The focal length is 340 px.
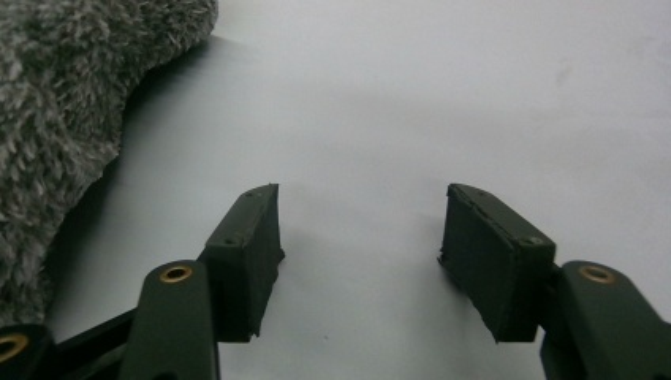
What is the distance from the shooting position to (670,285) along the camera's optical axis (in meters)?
0.107

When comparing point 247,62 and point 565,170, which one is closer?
point 565,170

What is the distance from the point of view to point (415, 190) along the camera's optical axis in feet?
0.407

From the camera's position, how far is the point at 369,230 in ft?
0.387

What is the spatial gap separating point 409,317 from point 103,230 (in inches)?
4.53

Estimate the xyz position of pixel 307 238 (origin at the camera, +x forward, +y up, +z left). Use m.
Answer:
(0.118, -0.016, 0.009)

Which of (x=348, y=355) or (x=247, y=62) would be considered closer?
(x=348, y=355)

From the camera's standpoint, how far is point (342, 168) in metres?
0.130

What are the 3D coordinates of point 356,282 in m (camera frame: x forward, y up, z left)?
(0.110, -0.029, -0.007)

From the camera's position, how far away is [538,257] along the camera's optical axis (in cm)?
6.7

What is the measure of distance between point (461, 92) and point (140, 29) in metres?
0.128

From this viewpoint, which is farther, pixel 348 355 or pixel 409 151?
pixel 409 151

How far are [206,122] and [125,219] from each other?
49 millimetres

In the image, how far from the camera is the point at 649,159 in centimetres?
12.4

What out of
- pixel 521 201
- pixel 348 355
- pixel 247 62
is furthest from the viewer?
pixel 247 62

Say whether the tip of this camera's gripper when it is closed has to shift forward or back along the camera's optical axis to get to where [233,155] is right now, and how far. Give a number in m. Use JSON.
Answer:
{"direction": "forward", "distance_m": 0.024}

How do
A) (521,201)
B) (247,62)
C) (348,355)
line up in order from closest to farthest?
1. (348,355)
2. (521,201)
3. (247,62)

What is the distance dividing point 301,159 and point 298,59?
56mm

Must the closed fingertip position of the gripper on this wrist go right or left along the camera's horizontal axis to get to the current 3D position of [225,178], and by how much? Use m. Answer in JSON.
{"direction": "left", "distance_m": 0.051}

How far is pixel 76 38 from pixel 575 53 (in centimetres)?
19.9

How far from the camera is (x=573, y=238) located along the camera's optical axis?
0.369 feet

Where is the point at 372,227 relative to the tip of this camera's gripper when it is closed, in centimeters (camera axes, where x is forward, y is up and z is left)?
(0.6, -0.4, -0.4)

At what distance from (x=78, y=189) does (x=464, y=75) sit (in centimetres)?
15.5

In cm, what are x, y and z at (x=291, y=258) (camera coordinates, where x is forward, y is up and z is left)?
(11.8, -2.3, 1.4)

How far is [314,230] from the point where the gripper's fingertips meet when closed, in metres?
0.018

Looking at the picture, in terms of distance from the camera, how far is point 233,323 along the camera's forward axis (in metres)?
0.072

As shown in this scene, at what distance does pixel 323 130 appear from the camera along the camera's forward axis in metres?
0.139
